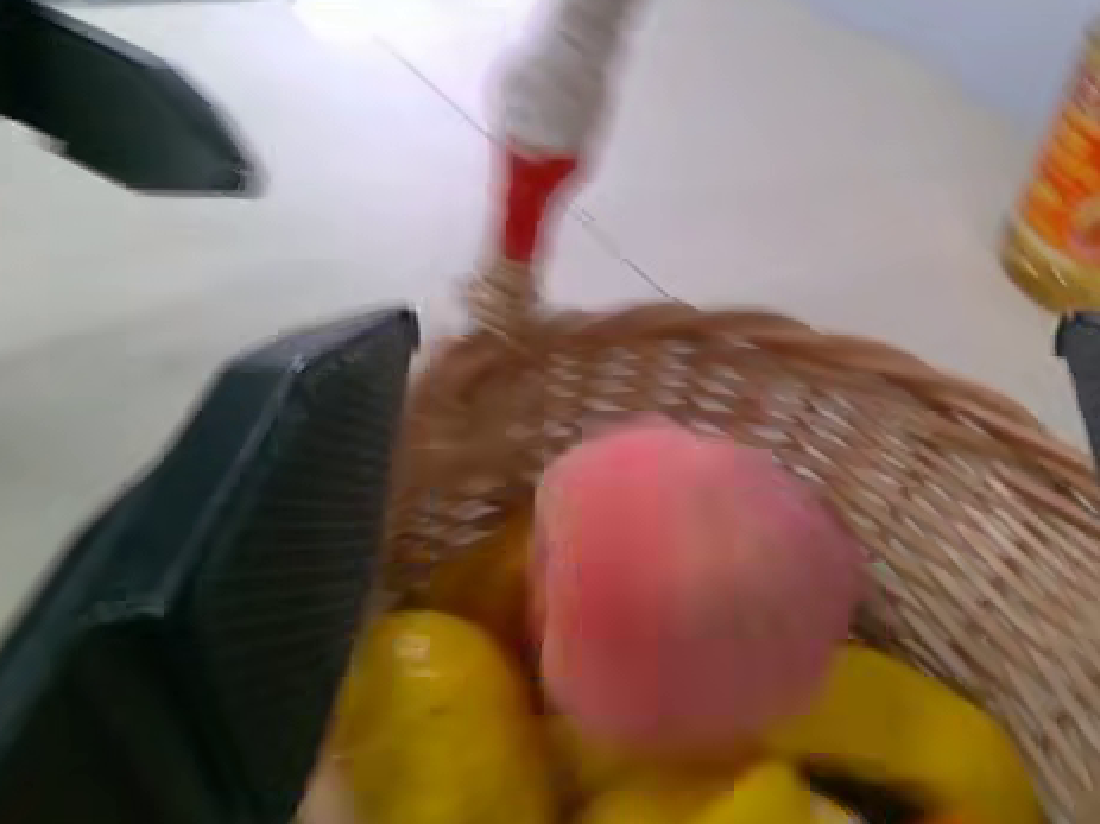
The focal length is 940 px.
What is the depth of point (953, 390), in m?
0.221
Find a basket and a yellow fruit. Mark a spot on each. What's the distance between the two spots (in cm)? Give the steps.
Basket: pixel (977, 516), depth ≈ 23.3 cm
Yellow fruit: pixel (882, 725), depth ≈ 21.6 cm
Offset in the image plane ≈ 5.3 cm
Depth offset = 23.3 − 21.6 = 1.7 cm
Total distance = √(offset in the image plane² + depth offset²) = √(5.3² + 1.7²) = 5.6 cm
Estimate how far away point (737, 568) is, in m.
0.176
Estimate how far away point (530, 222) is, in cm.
18.8
